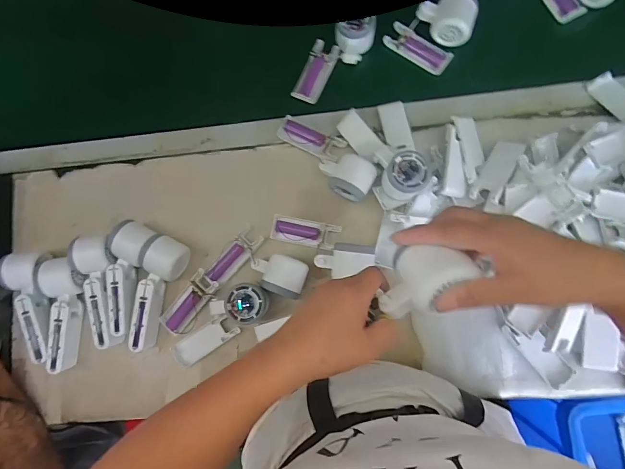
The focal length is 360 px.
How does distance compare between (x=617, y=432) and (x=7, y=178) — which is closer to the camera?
(x=7, y=178)

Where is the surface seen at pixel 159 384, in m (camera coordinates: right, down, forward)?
(-0.227, 0.223, 0.534)

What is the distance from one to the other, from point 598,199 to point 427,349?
1.002 ft

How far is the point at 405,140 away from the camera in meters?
0.545

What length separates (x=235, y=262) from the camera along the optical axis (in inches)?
21.60

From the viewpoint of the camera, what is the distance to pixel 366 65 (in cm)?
60.6

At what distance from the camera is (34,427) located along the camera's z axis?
0.526 m

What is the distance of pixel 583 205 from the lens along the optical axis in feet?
1.580

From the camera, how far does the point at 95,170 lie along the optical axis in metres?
0.584

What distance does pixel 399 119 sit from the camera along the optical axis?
555mm

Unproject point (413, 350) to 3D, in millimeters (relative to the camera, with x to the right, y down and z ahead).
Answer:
(147, 169, 529)

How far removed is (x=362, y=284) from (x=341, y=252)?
22.5 cm

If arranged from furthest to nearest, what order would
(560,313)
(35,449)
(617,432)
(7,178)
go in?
(617,432), (7,178), (35,449), (560,313)

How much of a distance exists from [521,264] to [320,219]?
1.115ft

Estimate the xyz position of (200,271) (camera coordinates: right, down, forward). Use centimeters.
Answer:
(-17.0, 5.5, 54.4)

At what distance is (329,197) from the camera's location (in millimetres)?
567

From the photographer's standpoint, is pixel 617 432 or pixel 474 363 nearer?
pixel 474 363

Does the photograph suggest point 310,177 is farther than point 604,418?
No

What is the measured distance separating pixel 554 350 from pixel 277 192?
1.460 feet

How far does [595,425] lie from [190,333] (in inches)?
30.06

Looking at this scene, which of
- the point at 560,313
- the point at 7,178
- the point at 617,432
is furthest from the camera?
the point at 617,432

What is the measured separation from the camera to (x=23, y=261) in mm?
547

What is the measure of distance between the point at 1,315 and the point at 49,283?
13.3 cm
